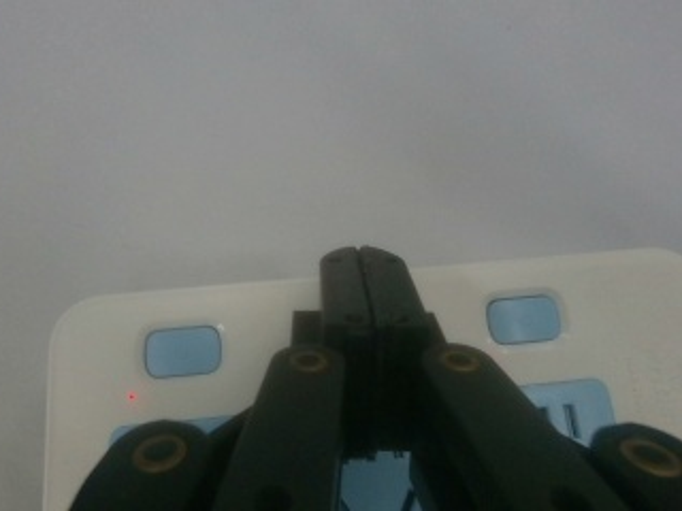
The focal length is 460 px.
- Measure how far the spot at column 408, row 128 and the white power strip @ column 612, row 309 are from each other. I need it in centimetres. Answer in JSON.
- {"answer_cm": 8.4}
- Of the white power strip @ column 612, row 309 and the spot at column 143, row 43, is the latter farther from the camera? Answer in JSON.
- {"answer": true}
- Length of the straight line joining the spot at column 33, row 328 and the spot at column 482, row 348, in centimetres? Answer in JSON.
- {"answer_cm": 12.9}
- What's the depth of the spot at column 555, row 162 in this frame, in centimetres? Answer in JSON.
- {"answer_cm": 16.2}
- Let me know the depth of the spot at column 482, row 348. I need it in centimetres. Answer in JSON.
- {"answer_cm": 11.5}
